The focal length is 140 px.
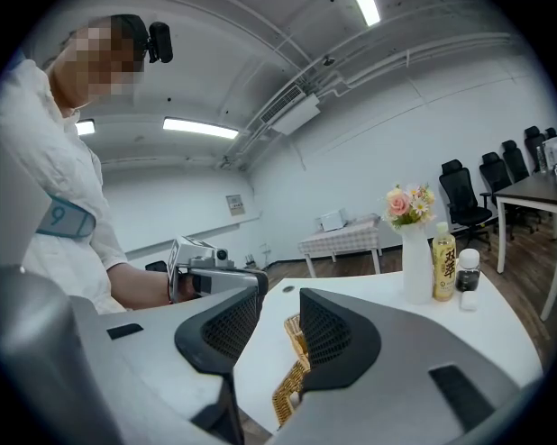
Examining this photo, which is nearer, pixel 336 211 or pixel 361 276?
pixel 361 276

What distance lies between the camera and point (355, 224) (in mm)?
1718

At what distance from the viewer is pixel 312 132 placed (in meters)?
2.402

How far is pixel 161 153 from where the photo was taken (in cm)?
195.9

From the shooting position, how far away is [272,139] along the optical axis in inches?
114.90

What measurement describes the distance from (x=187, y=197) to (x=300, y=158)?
2.510m

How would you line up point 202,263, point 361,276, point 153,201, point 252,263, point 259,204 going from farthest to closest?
point 259,204
point 252,263
point 153,201
point 361,276
point 202,263

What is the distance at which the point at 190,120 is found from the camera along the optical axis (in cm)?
138.3

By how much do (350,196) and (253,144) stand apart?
2.609m

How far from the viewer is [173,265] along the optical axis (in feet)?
0.524

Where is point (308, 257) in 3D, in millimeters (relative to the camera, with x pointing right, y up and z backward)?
(428, -493, -1874)

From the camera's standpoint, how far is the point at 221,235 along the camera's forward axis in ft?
9.536

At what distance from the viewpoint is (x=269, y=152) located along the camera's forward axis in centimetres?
316.8

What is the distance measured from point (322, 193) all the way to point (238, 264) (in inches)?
94.91

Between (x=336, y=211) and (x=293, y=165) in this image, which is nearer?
(x=336, y=211)

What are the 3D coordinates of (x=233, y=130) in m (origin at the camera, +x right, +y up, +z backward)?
(-0.731, 1.523, -1.920)

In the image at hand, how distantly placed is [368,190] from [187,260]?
8.389 feet

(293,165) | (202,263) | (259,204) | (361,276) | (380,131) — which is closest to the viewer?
(202,263)

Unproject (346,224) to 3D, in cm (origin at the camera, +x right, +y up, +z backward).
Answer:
(101.9, -3.5, -191.9)

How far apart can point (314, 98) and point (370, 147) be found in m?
1.222

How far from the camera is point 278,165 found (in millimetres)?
3097

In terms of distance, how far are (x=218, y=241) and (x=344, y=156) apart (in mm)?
3045
